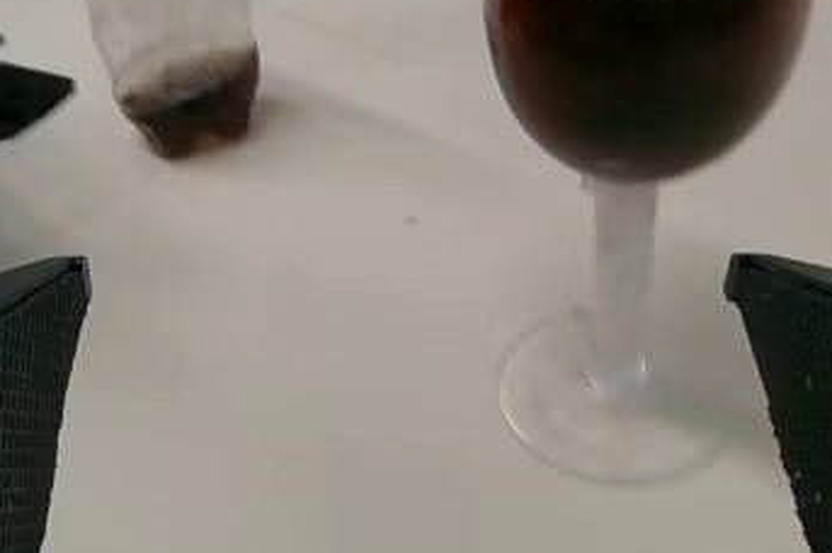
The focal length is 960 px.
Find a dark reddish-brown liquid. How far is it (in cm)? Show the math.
Location: (641, 73)
Endpoints: (488, 27), (801, 27)
Size in the image = 801 − 488 = 313 px
Actual size ≈ 6.5 cm
Distance = focal length × actual size ÷ size in the image = 960 × 6.5 ÷ 313 = 19.9 cm
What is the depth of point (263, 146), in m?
0.433
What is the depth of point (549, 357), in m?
0.303
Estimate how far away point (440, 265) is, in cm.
34.7
